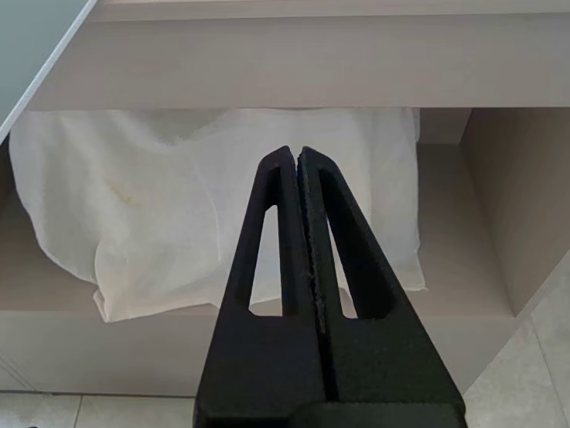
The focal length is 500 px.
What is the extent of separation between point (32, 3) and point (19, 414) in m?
1.053

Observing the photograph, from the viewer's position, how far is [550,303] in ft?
3.847

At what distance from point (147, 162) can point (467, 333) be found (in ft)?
1.750

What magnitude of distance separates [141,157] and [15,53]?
38.6 centimetres

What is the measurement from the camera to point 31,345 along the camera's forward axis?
82.8 centimetres

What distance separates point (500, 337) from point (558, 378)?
1.419 ft

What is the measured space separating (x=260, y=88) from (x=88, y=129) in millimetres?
273

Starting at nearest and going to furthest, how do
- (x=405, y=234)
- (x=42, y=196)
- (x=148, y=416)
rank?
(x=42, y=196), (x=405, y=234), (x=148, y=416)

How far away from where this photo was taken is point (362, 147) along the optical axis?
0.574 m

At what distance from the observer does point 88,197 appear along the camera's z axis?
2.119 ft

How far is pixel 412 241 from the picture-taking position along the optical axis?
0.756 m

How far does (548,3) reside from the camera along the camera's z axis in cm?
33.5

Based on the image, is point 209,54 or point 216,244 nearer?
point 209,54

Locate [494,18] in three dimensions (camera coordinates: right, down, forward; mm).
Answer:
(144, -135, 346)

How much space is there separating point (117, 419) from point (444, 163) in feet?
2.699

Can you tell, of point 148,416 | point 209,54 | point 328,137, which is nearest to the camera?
point 209,54

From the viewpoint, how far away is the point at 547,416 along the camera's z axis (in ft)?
3.470

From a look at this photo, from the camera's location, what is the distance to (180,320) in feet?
2.447

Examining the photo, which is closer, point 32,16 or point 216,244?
point 32,16

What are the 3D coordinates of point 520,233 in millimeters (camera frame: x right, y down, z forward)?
(325, 26, 712)

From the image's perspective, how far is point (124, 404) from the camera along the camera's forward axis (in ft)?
3.434

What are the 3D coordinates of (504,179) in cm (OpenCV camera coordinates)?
(32.4, -5.3, 75.7)

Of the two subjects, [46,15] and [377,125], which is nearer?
[46,15]
